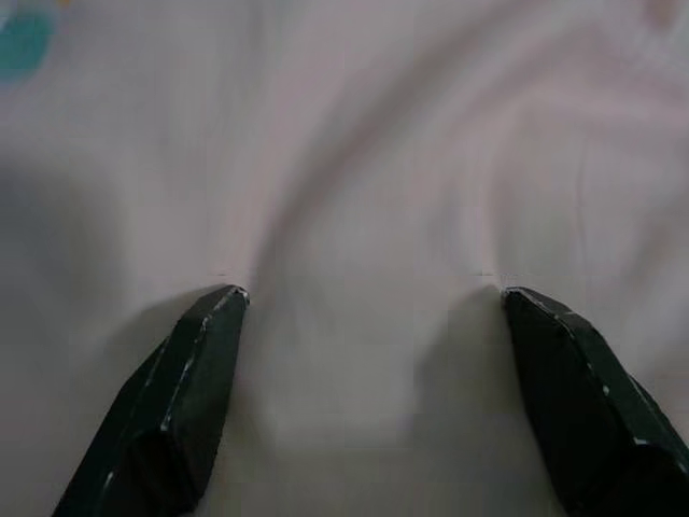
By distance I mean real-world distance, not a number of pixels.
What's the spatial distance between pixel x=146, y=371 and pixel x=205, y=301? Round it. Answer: 2 cm
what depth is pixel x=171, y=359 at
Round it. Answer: 8 cm
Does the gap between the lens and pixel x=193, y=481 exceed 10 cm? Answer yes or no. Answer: No
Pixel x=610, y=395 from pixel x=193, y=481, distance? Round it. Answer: 7 cm
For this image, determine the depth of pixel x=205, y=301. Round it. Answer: 9 cm
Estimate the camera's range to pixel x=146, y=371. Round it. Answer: 7 cm
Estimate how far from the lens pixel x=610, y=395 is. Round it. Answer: 7 cm
